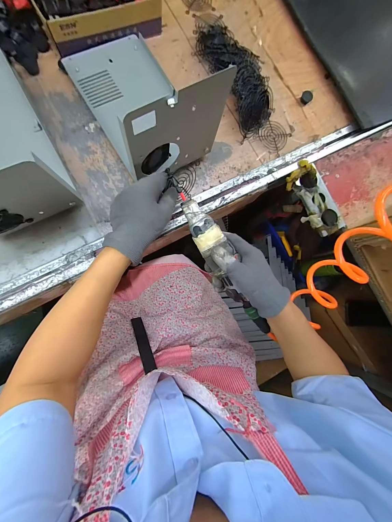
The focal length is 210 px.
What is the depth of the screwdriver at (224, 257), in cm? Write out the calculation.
Opposite edges: (184, 194), (263, 333)
Physical size parallel to the image plane ~ 23.7 cm
Size in the image = sqrt((263 - 184)**2 + (333 - 194)**2) = 160 px
Distance from the camera = focal length * physical size / size in the image = 210 * 23.7 / 160 = 31.1 cm
